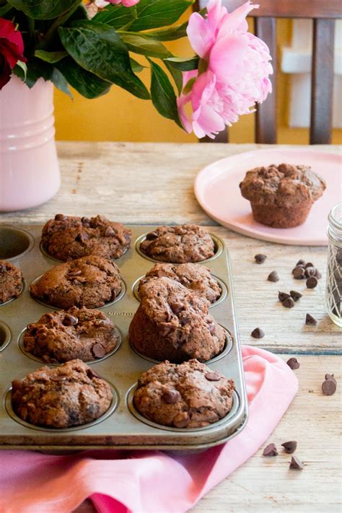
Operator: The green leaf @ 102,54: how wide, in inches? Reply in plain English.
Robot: The width of the green leaf @ 102,54 is 1.7 inches.
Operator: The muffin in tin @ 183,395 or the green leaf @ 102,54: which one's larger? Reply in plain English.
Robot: Between the muffin in tin @ 183,395 and the green leaf @ 102,54, the physically larger object is the green leaf.
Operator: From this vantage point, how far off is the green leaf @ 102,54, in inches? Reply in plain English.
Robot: The green leaf @ 102,54 has a depth from the camera of 42.5 inches.
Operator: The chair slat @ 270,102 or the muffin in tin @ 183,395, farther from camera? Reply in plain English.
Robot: Of the chair slat @ 270,102 and the muffin in tin @ 183,395, the one with the larger depth is the chair slat.
